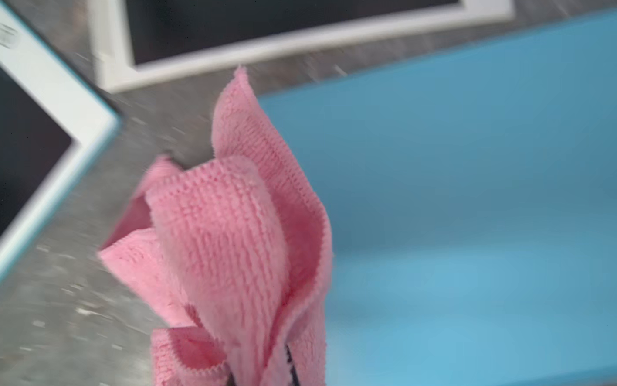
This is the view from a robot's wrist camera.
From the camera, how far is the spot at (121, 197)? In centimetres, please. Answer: It's roughly 18.2 centimetres from the lens.
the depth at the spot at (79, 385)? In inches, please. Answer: The depth is 6.6 inches.
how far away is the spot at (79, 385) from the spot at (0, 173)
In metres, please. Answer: Around 0.148 metres.
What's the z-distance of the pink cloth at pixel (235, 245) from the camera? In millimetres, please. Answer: It's 75 millimetres away.
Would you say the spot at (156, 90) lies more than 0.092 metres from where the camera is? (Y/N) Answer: Y
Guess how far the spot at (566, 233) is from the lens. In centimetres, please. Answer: Close to 19.7 centimetres.
